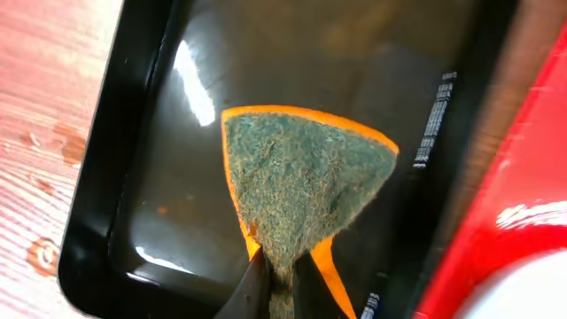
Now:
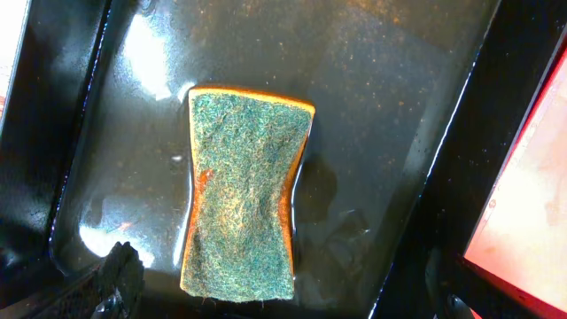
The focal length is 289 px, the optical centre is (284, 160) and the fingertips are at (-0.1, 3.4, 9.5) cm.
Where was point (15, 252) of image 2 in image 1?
[83, 249]
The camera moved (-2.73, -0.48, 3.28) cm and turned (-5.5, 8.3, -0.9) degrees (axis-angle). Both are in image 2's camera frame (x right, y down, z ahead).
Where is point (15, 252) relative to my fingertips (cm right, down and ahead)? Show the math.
Match in image 1: (83, 249)
Lens distortion: small
Corrected for the turn = (83, 249) rotated by (5.5, -8.3, 0.9) degrees = (19, 224)
Parallax in y = 224 - 252 = -28 px
Pixels from centre = 224 - 160 = 64 px
Depth = (focal length * move down - pixels from centre * move ahead) / parallax = (289 * (-0.48) - 64 * 3.28) / (-28) = (-138.72 - 209.92) / (-28) = -348.64 / (-28) = 12.5 cm
Right of the camera: about -11.8 cm
Down from the camera: about 4.0 cm
Offset = (right, down, depth) - fingertips = (-11.8, 4.0, 12.5) - (-0.1, 3.4, 9.5) = (-11.7, 0.6, 3.0) cm
Would closing now pinch that exact spot? no
